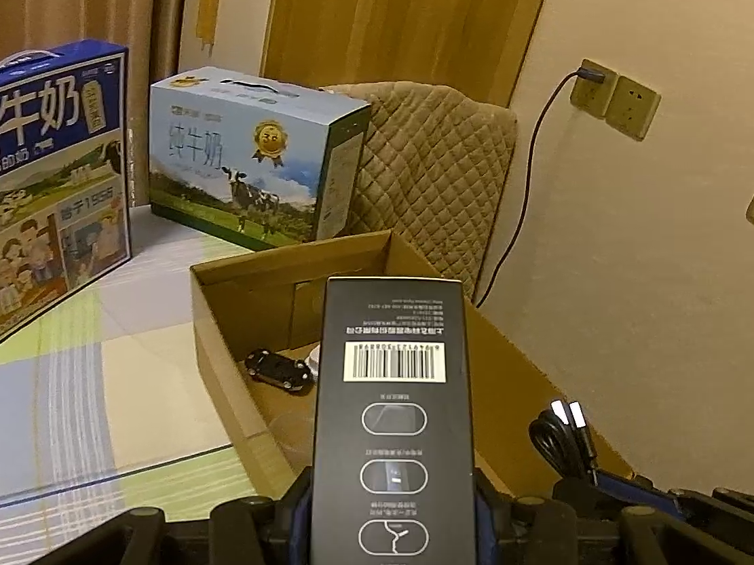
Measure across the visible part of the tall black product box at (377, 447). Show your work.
Real size ≈ 4.0 cm
Opposite edges: (313, 447), (472, 448)
Size in the image = sqrt((472 - 313)^2 + (448 - 447)^2) = 159 px
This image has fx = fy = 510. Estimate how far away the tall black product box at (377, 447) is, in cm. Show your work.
Depth = focal length * real size / size in the image = 510 * 4.0 / 159 = 12.8 cm
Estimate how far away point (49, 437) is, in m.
0.385
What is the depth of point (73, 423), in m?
0.403
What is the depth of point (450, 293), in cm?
14.9
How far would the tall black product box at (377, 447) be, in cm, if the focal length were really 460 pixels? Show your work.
Depth = focal length * real size / size in the image = 460 * 4.0 / 159 = 11.6 cm
